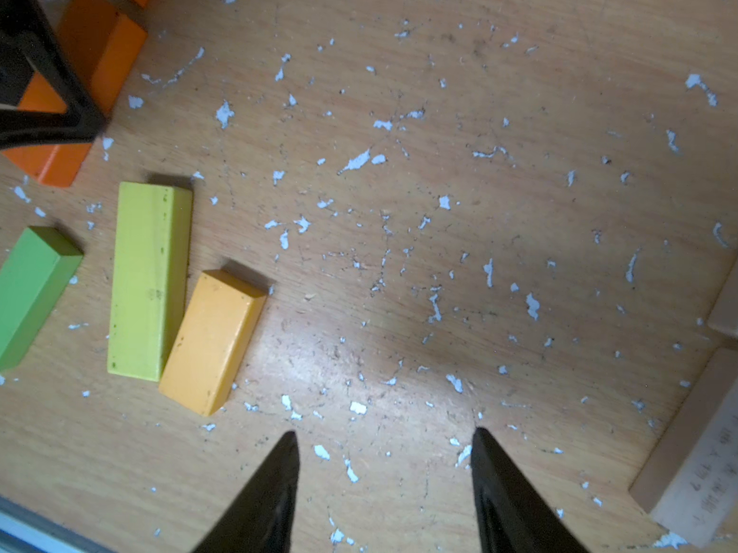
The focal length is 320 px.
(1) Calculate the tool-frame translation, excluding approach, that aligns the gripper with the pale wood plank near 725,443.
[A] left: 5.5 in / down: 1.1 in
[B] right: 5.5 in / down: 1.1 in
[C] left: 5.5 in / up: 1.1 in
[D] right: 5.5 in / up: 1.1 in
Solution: [B]
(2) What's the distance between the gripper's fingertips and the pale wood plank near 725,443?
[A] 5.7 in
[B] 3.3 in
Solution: [A]
